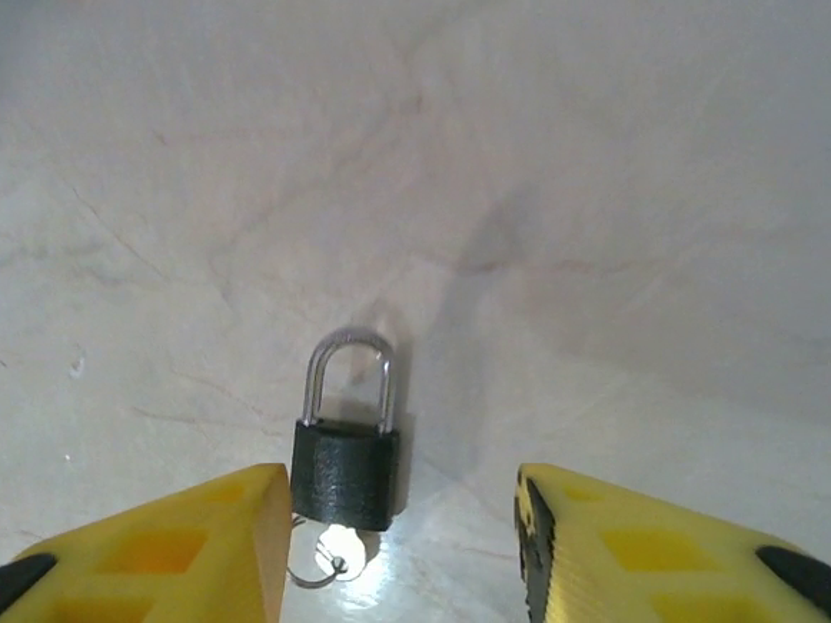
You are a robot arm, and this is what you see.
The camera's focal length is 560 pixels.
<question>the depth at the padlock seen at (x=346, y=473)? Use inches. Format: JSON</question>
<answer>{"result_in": 6.4}</answer>
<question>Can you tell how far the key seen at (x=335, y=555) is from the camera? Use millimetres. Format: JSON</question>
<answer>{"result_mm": 174}</answer>
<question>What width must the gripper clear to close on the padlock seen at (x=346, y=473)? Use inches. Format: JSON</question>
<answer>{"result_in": 1.2}</answer>
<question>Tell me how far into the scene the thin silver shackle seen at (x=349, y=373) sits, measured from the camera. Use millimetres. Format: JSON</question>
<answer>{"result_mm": 176}</answer>
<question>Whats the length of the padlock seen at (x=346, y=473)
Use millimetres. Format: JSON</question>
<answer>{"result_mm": 57}</answer>
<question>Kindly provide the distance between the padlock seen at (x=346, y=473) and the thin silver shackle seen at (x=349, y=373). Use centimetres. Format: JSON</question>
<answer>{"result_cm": 3.0}</answer>
